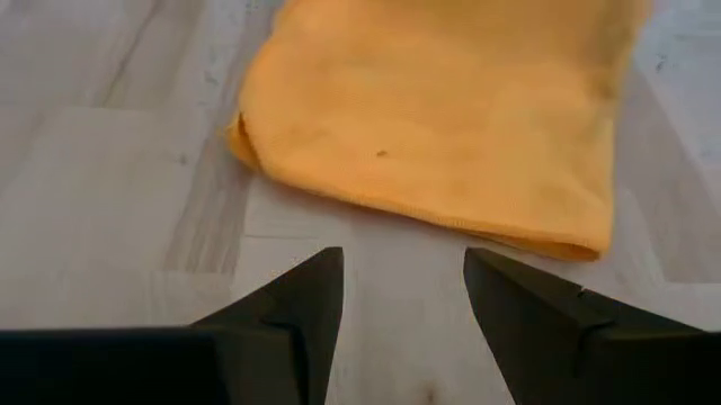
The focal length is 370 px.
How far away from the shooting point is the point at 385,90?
0.183 metres

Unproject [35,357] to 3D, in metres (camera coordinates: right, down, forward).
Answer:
(-0.030, 0.014, 0.034)

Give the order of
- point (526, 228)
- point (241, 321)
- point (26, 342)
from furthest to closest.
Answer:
point (526, 228) > point (241, 321) > point (26, 342)

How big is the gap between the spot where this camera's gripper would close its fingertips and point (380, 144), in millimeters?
70

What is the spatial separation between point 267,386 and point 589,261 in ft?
0.487

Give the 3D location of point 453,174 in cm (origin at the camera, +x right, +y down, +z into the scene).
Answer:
(4.0, -1.2, 16.0)

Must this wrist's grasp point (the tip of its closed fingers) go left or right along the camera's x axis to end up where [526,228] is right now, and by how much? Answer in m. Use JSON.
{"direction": "right", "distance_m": 0.056}

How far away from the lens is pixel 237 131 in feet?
0.510

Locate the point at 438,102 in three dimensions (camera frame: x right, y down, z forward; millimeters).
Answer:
(39, -50, 183)

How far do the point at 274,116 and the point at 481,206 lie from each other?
0.097 metres

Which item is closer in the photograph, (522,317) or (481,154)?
(522,317)

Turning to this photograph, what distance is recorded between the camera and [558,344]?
0.063 metres

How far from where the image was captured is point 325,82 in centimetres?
17.8

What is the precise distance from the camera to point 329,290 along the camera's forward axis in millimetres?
87

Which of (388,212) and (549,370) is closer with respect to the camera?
(549,370)

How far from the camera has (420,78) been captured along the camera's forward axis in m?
0.191

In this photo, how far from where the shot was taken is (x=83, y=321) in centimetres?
12.4

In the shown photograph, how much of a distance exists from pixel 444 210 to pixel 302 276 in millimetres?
84

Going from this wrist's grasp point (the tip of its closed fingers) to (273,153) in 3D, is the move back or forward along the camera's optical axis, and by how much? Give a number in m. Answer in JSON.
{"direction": "forward", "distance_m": 0.041}

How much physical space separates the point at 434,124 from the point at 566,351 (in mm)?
130

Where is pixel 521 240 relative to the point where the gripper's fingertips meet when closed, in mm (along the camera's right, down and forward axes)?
(55, -3, 40)

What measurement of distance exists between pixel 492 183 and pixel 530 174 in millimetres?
20

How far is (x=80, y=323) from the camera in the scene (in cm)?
12.4

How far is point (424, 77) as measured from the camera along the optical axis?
0.631ft

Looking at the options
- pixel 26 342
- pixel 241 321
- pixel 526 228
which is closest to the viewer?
pixel 26 342

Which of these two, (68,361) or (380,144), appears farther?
(380,144)
